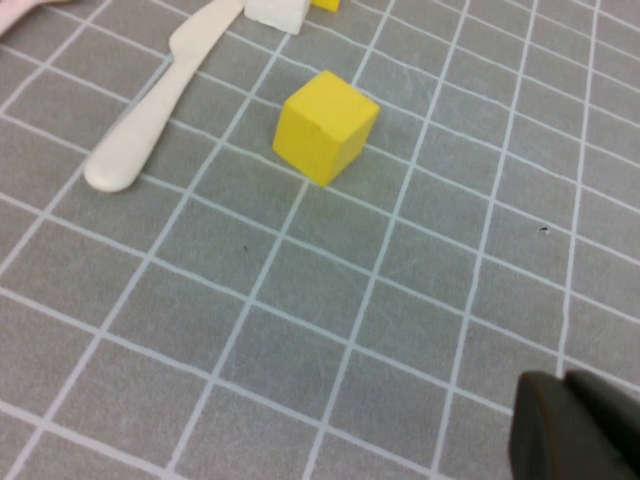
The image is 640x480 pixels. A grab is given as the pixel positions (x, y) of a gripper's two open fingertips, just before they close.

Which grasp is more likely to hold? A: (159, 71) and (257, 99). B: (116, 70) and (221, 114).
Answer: B

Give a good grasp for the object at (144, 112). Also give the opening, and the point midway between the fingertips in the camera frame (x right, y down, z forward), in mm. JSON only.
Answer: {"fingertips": [[101, 114], [184, 143]], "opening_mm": 42, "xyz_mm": [-86, -61, 301]}

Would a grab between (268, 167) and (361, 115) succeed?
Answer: Yes

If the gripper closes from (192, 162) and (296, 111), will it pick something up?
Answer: No

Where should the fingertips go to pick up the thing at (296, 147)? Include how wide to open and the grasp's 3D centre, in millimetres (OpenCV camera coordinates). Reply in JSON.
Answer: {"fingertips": [[277, 110], [365, 175]], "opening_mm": 58, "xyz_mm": [2, -58, 316]}

